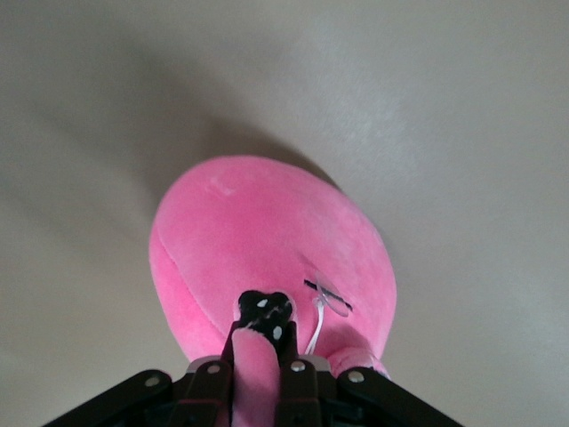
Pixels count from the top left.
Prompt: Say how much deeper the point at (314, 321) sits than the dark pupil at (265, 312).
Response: 1.1 inches

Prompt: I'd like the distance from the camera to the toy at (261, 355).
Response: 4.7 inches

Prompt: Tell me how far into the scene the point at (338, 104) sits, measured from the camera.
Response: 10.4 inches

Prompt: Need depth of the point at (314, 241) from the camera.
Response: 8.0 inches

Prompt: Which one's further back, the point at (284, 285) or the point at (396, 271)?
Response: the point at (396, 271)

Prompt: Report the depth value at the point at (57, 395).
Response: 14.8 inches

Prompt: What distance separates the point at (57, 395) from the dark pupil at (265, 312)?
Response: 14.9 inches

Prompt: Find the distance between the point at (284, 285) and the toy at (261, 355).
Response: 2.4 inches

